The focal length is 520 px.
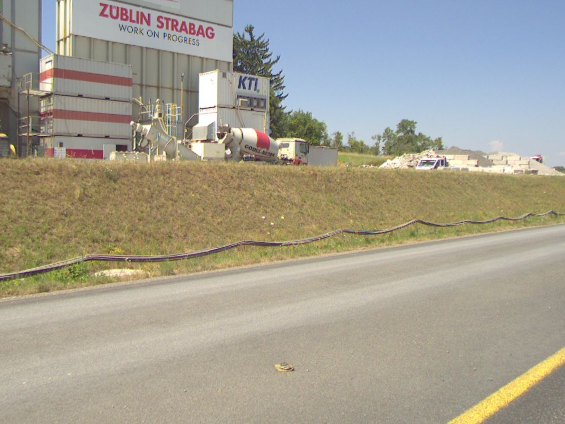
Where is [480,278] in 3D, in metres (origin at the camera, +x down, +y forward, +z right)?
(1.01, 9.17, 3.11)

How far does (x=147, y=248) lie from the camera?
12069 millimetres

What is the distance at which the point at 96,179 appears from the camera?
1394 cm

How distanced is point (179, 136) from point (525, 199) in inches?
924

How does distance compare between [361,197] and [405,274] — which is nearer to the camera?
[405,274]

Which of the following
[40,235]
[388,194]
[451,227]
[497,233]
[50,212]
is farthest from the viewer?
[388,194]

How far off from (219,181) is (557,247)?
9.39m

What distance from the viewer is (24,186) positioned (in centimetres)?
1211

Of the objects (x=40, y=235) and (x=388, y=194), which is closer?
(x=40, y=235)

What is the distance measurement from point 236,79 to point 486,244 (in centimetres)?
3196

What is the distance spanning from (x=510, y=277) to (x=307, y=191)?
36.7 ft

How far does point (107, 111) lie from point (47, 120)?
4175 millimetres

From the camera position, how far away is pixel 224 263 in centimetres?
1049

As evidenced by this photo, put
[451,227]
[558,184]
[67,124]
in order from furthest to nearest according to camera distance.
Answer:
1. [558,184]
2. [67,124]
3. [451,227]

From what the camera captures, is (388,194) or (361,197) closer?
(361,197)

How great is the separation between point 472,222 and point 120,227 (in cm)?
1691

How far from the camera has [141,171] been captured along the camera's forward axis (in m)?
15.5

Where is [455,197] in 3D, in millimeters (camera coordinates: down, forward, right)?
(-767, 28606, 8611)

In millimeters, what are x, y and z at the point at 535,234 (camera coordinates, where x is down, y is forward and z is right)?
(624, 18099, 7766)

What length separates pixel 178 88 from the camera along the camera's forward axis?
4377 centimetres

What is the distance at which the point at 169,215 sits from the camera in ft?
46.5

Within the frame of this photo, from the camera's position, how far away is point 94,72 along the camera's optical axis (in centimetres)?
3417

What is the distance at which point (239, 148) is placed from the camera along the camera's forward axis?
3915cm
